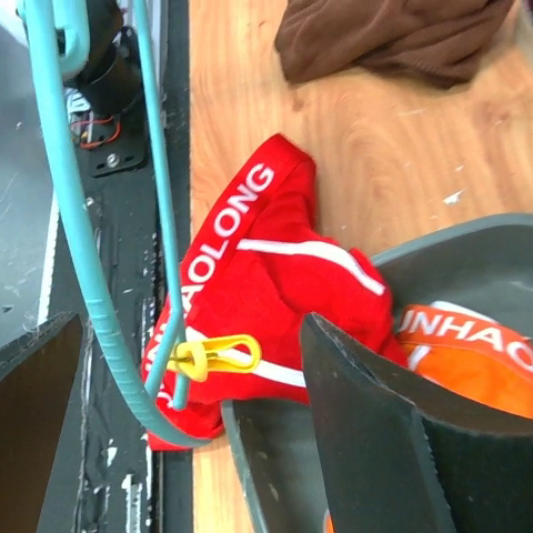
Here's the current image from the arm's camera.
Q: In the unaltered camera image, is the underwear at <267, 272> to the right or left of the gripper?
A: right
Q: Switching sharp focus from the clip at <204, 355> to the underwear at <267, 272>, should the focus distance move nearer or farther?
A: farther
